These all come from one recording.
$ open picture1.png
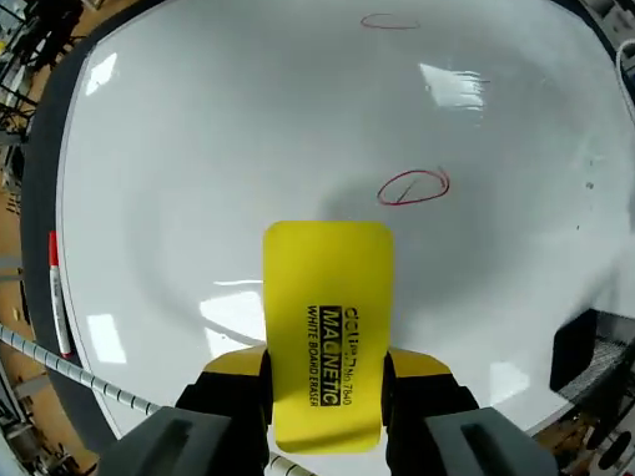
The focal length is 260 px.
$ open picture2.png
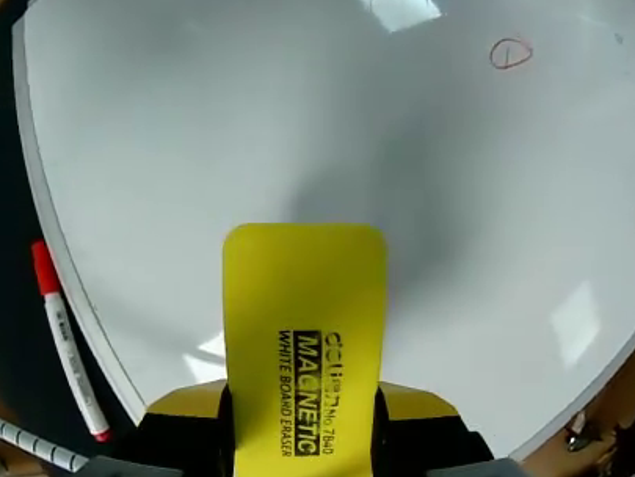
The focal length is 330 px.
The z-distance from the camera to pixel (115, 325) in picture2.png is 172 mm.
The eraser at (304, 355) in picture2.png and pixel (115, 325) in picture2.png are 151 mm apart.
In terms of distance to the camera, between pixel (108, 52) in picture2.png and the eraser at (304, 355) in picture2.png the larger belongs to pixel (108, 52) in picture2.png.
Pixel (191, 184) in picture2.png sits 176 mm from the camera.
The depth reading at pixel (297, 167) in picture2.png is 178 mm.
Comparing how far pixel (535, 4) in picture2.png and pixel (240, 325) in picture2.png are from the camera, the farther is pixel (535, 4) in picture2.png.
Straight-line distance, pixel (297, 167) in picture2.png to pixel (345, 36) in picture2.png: 94 mm.
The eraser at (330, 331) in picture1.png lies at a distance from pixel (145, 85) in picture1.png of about 266 mm.
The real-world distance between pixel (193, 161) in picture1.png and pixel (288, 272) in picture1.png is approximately 138 mm.
